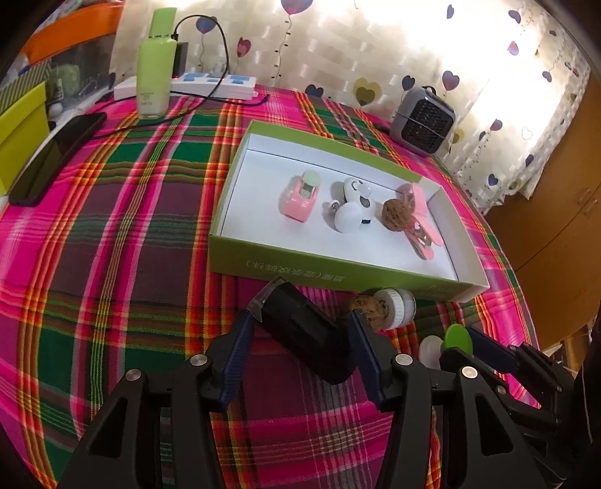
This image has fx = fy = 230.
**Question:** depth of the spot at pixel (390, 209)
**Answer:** 200 millimeters

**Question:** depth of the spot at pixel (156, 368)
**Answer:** 94 millimeters

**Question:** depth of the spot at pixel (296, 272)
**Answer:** 133 millimeters

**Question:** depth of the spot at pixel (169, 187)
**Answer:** 161 millimeters

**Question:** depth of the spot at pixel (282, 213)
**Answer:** 179 millimeters

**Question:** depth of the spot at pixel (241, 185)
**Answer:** 183 millimeters

